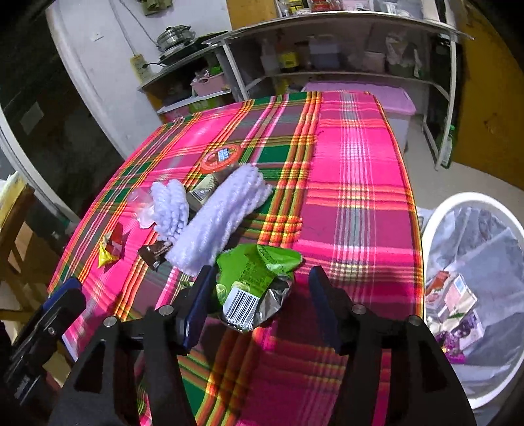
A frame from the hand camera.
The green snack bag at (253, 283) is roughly 4 centimeters across.
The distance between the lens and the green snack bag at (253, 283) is 10 centimeters.
